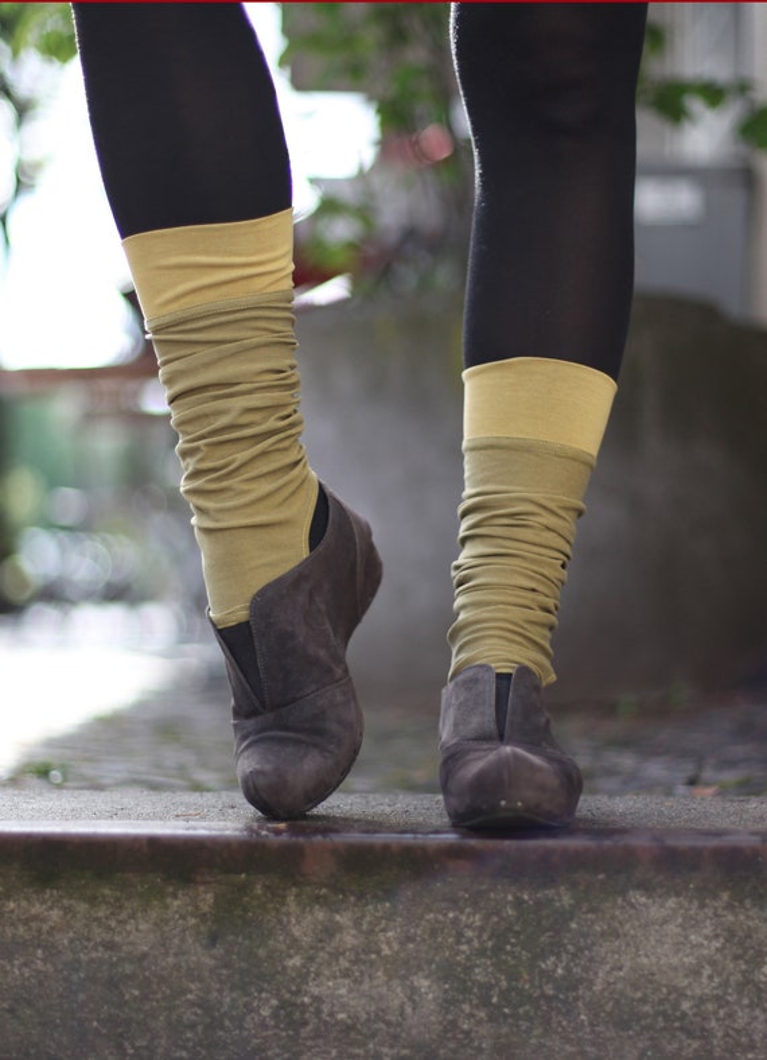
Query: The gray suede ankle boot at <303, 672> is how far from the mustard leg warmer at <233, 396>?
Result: 0.18 m
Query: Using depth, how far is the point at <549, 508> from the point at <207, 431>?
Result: 0.23 m
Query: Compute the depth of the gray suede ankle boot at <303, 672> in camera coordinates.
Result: 1.34 m
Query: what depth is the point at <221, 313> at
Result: 1.31 m
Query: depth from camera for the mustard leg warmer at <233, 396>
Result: 1.32 m
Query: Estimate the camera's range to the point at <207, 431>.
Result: 1.32 m
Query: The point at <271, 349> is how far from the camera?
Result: 1.33 m
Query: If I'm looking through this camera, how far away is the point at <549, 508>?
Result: 1.36 m
